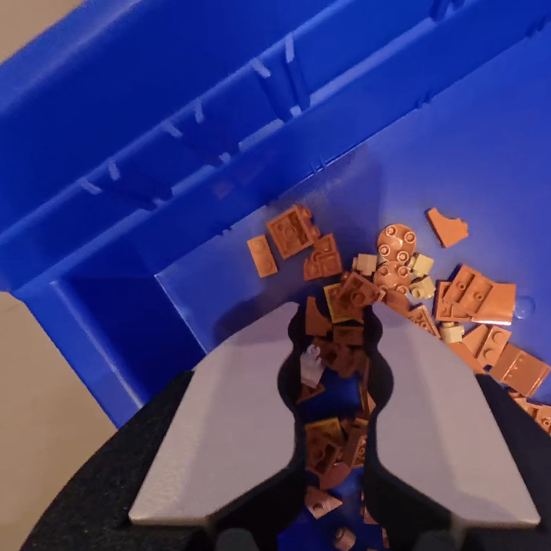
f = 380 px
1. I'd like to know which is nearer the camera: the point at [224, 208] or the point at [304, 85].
point at [304, 85]
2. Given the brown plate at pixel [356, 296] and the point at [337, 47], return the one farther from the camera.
brown plate at pixel [356, 296]
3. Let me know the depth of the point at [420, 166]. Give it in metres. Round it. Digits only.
0.15
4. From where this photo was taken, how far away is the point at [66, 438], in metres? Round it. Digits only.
0.19
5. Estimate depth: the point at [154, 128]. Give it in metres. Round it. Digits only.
0.09
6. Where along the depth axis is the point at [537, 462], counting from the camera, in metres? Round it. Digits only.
0.06
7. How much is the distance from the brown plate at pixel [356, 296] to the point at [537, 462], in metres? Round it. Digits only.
0.09
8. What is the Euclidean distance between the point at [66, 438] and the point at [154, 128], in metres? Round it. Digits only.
0.17
